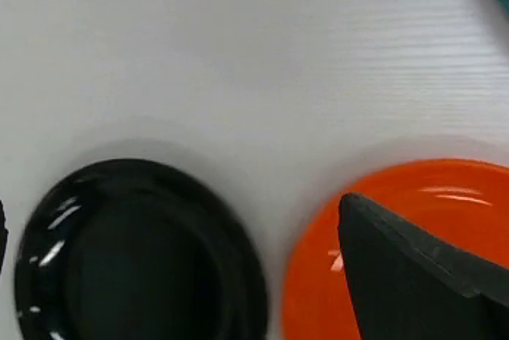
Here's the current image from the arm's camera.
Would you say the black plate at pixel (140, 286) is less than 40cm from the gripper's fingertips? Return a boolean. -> True
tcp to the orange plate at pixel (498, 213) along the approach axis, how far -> 5.5cm.
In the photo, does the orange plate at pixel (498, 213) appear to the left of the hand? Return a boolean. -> False
